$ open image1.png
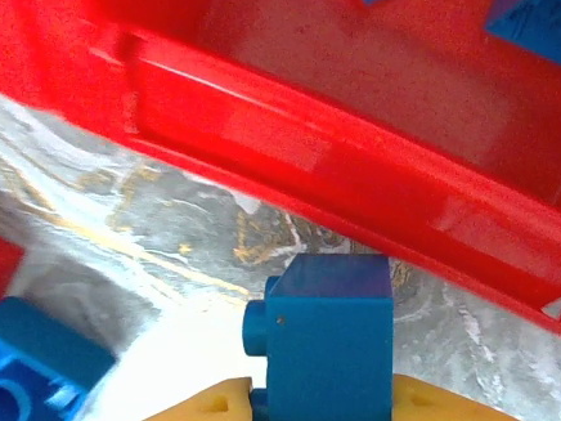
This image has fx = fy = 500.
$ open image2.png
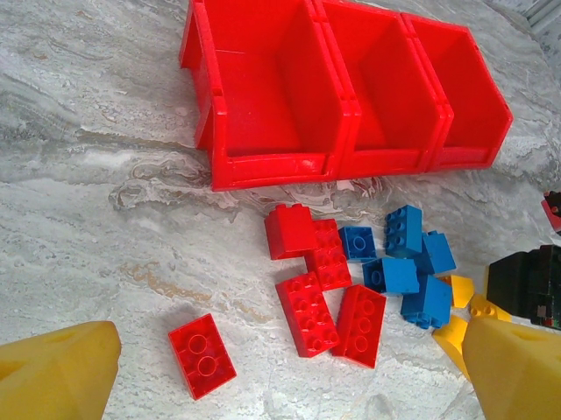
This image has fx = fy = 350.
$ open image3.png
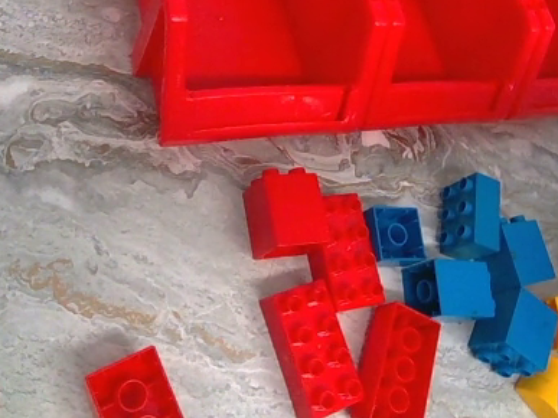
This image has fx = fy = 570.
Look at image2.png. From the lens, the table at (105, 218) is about 26.3 centimeters away.
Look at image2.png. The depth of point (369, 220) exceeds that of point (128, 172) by 8.3 centimeters.
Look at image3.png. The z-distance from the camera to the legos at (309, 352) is 28.8 centimeters.
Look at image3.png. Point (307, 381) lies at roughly 28.4 centimeters from the camera.
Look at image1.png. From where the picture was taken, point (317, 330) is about 7.3 centimeters away.
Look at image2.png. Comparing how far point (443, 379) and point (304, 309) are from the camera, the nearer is point (304, 309).
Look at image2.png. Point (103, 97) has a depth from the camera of 29.6 centimeters.
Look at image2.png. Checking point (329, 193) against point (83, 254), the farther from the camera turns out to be point (329, 193).
